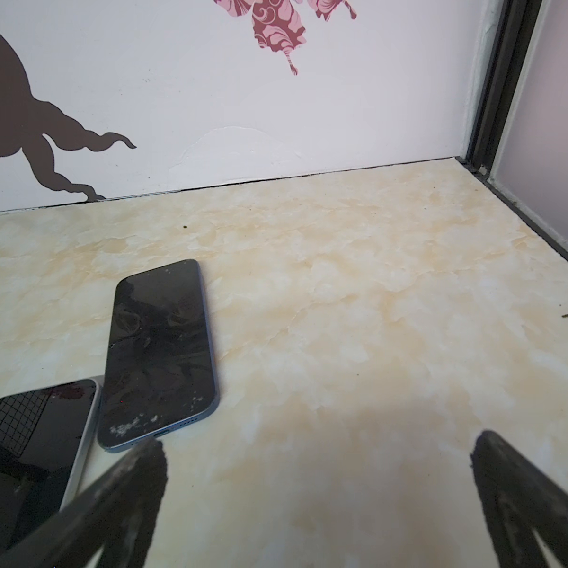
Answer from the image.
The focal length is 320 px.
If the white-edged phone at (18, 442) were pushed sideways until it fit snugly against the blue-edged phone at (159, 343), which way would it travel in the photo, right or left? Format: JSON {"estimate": "right"}
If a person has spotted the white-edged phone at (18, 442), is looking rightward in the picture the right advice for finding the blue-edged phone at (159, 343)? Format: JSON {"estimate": "yes"}
